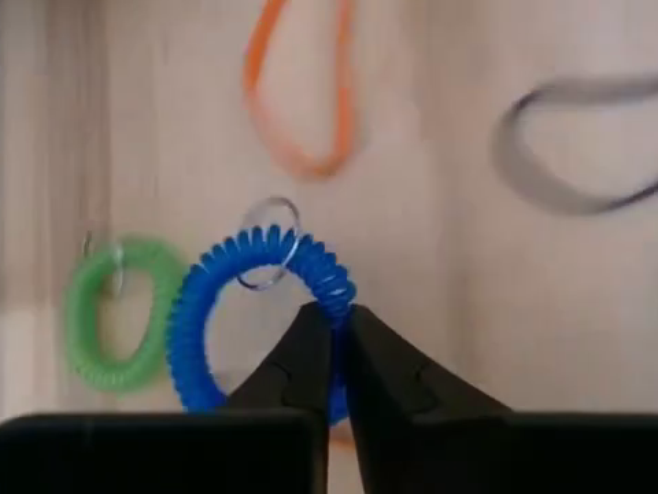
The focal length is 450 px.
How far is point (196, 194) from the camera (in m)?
0.152
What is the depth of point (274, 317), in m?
0.142
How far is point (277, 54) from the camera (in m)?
0.149
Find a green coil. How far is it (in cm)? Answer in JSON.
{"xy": [147, 254], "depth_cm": 15.3}
